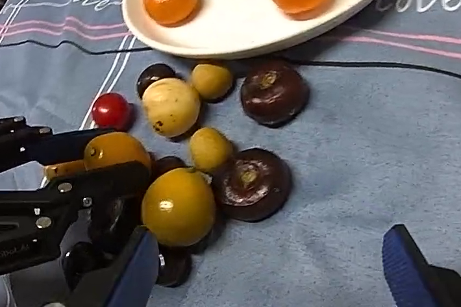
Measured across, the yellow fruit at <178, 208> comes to four centimetres.
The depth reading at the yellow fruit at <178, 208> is nineteen centimetres.
